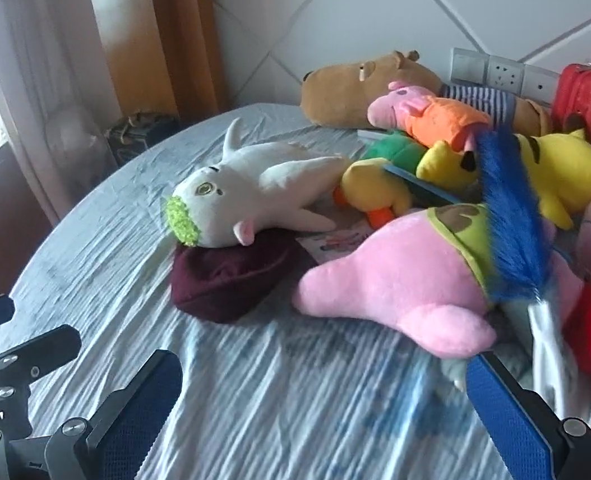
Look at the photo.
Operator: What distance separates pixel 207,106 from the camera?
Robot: 93.5 centimeters
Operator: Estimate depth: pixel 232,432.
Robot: 30.2 centimeters
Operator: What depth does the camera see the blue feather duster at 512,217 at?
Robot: 25.4 centimeters
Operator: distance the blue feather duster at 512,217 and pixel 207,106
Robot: 89.3 centimeters
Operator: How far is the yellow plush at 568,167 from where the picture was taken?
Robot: 36.4 centimeters
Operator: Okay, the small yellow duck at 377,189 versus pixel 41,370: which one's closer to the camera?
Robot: Pixel 41,370
